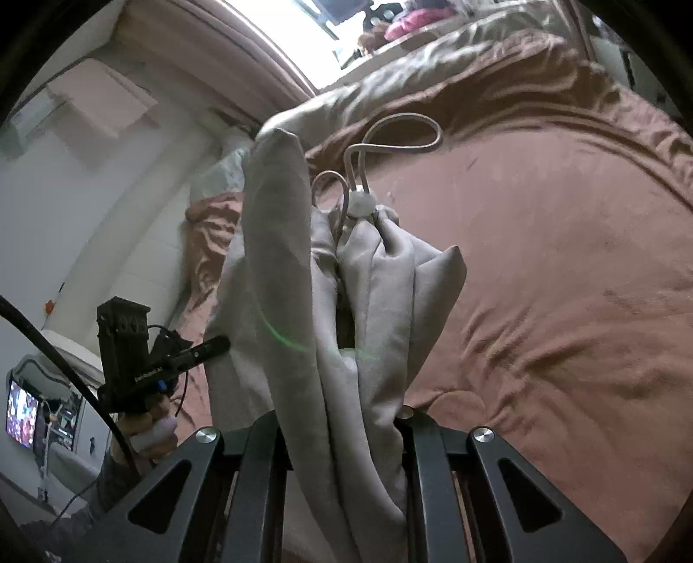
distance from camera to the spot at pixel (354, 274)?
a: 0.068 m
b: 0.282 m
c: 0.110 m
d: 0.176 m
c
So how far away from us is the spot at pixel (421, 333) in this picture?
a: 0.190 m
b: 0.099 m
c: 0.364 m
b
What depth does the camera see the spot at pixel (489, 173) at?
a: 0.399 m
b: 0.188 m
a
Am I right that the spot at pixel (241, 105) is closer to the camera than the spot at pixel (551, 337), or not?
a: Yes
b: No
b
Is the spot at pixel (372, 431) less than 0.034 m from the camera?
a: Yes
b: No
b
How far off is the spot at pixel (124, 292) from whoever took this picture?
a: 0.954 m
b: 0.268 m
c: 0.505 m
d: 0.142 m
a
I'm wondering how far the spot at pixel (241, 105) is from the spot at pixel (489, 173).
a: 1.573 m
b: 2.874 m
a
